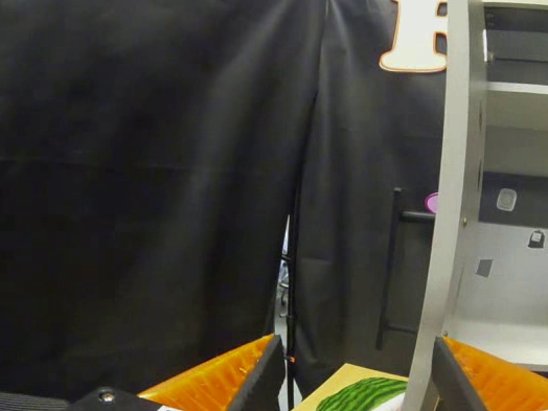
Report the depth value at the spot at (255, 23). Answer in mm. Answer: 701
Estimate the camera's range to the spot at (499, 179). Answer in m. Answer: 0.562
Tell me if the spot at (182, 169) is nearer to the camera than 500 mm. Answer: no
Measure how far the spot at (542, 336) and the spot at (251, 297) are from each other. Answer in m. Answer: 0.665
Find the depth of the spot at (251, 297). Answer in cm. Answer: 83.0
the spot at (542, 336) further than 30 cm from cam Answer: yes
